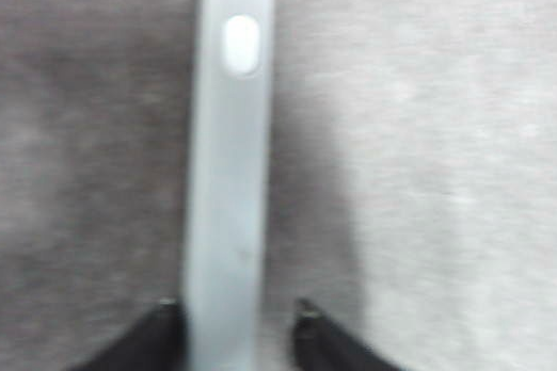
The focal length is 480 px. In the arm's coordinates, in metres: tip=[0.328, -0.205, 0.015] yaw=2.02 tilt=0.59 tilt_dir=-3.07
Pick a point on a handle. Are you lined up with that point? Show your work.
Handle: at (228, 228)
Spot straight below the gripper: (236, 316)
Gap right in the image ≈ -0.007 m
Gap up in the image ≈ 0.021 m
Image right, in the arm's axes = (cos(yaw), sin(yaw)) = (cos(2.02), sin(2.02)) = (-0.434, 0.901)
Image up, in the arm's axes = (-sin(yaw), cos(yaw)) = (-0.901, -0.434)
Move = gap right × image right + gap up × image up = -0.007 × (-0.434, 0.901) + 0.021 × (-0.901, -0.434) = (-0.016, -0.015) m
New position = tip + move = (0.328, -0.205) + (-0.016, -0.015) = (0.312, -0.220) m
Length of the move = √((-0.016)² + (-0.015)²) = 0.022 m
Lined up (within 0.02 m)? 0.022 ≥ 0.02, so no
